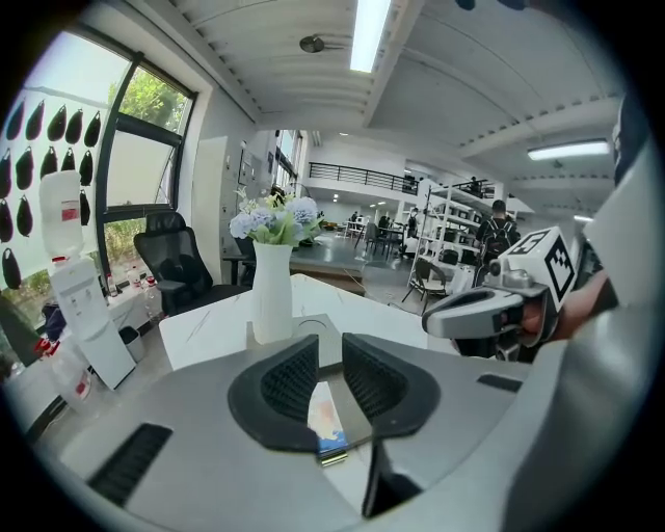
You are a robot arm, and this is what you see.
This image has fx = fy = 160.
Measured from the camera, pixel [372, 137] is 2.24 metres away.
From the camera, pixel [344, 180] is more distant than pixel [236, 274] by 3.06 metres.
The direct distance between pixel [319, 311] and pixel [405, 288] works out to 2.63 metres.
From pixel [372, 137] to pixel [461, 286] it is 2.77 metres.
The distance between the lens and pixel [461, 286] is 1.83 metres.
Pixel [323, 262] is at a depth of 2.93 metres.
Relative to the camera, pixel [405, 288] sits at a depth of 2.75 metres.
